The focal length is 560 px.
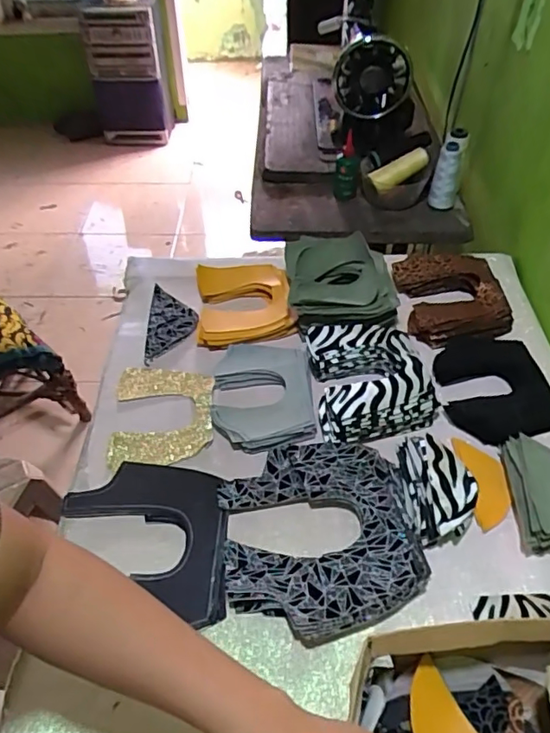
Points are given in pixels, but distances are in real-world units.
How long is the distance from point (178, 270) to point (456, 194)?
50.6 cm

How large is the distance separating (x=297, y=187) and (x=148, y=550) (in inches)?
29.11

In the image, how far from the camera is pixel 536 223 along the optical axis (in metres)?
0.83

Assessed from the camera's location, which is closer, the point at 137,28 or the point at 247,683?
the point at 247,683

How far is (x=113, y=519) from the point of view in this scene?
0.59m

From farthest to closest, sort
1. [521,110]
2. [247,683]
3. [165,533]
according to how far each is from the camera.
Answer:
[521,110] > [165,533] > [247,683]

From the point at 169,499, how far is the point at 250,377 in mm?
191

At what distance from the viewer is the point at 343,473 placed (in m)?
0.60

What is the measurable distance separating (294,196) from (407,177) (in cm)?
20.6

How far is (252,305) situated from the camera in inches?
32.42

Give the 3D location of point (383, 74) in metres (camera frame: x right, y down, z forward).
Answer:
(0.194, -0.520, 0.997)

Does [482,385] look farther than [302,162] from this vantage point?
No

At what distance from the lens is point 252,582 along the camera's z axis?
0.53 metres

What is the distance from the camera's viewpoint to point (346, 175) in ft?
3.34

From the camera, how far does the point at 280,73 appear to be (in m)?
1.40

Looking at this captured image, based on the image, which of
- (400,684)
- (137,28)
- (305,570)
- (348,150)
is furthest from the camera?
(137,28)

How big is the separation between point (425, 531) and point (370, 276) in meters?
0.37

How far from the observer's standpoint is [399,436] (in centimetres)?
66.3

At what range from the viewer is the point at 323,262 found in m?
0.81

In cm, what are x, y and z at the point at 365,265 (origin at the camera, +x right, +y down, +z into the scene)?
(12.9, -14.4, 80.1)

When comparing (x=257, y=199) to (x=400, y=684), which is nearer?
(x=400, y=684)

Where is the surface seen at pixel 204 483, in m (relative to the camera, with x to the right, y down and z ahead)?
(-0.078, 0.130, 0.618)

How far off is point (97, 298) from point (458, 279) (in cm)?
141.7
